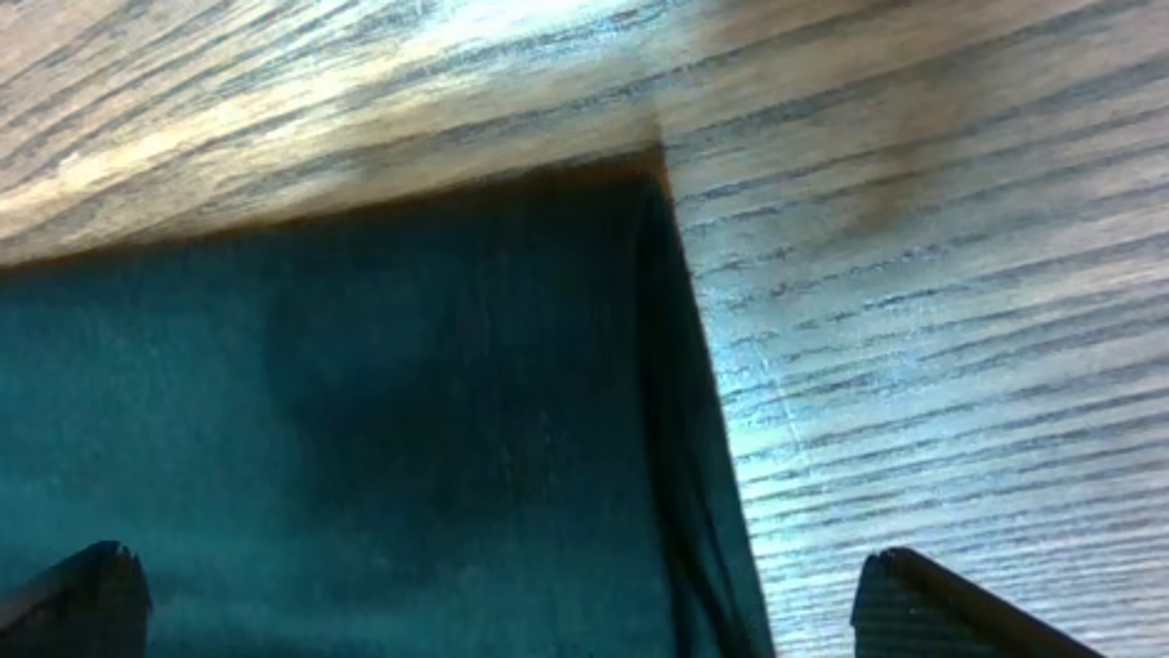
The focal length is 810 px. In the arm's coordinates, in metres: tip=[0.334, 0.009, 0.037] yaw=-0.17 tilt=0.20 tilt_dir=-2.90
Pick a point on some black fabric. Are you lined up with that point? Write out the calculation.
Black fabric: pixel (370, 407)
Going straight down, the gripper lands at: (547, 384)
Offset right in the image ≈ -0.030 m
Offset up in the image ≈ -0.008 m
Image right, in the arm's axes = (cos(yaw), sin(yaw)) = (cos(-0.17), sin(-0.17)) = (0.986, -0.169)
Image up, in the arm's axes = (-sin(yaw), cos(yaw)) = (0.169, 0.986)
Move = offset right × image right + offset up × image up = -0.030 × (0.986, -0.169) + (-0.008) × (0.169, 0.986) = (-0.031, -0.003) m
New position = tip + move = (0.334, 0.009) + (-0.031, -0.003) = (0.303, 0.006) m
Distance to move = √((-0.031)² + (-0.003)²) = 0.031 m
Lined up (within 0.02 m)? 0.031 ≥ 0.02, so no
